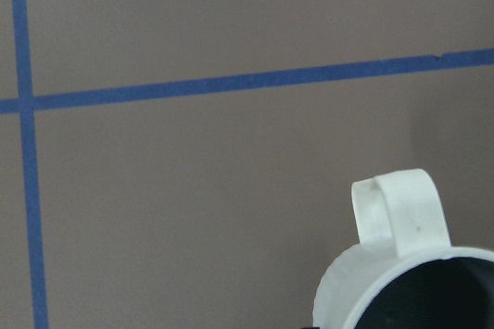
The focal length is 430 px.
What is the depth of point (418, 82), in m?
0.257
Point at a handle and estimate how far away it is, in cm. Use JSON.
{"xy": [396, 205], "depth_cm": 15.0}
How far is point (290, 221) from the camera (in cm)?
25.8
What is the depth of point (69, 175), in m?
0.262
